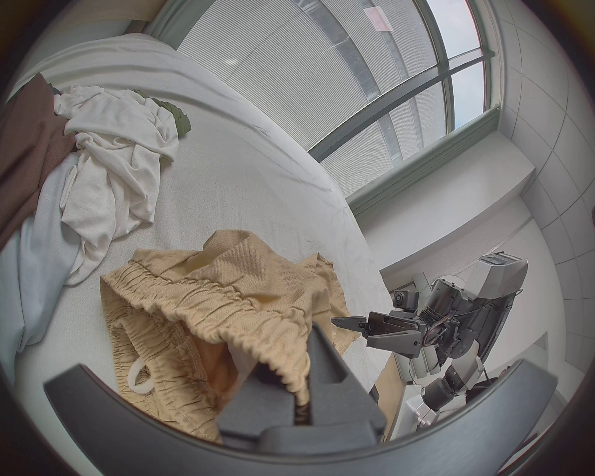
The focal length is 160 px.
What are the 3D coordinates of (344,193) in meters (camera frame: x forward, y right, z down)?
(1.811, 0.558, -0.528)

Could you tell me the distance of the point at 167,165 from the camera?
199 millimetres

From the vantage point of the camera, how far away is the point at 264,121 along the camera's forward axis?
2.454ft

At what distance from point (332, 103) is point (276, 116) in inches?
18.17

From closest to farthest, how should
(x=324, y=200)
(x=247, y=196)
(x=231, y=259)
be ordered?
(x=231, y=259)
(x=247, y=196)
(x=324, y=200)

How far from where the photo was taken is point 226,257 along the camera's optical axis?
0.101 metres

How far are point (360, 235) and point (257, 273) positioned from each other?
45.84 inches

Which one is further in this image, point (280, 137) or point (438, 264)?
point (438, 264)

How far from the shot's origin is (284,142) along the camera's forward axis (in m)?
0.801

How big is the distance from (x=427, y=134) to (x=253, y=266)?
219.9cm

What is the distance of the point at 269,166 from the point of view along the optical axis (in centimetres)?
48.9

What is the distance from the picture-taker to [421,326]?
0.507ft

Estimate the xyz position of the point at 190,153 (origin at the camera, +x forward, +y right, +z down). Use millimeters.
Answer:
(249, -204, -161)

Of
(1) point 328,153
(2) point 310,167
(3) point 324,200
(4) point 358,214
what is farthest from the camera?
(4) point 358,214

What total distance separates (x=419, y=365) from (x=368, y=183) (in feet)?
8.076

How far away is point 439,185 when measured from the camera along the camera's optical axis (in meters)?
1.507

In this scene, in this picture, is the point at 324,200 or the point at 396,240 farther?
the point at 396,240

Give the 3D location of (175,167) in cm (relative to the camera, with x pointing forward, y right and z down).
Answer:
(21.1, -20.1, -11.6)

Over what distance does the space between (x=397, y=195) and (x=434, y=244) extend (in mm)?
783

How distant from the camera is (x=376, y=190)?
1.694m

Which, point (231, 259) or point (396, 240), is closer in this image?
point (231, 259)

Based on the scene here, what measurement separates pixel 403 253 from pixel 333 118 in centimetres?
164.4

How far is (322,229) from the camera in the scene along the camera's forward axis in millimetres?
570
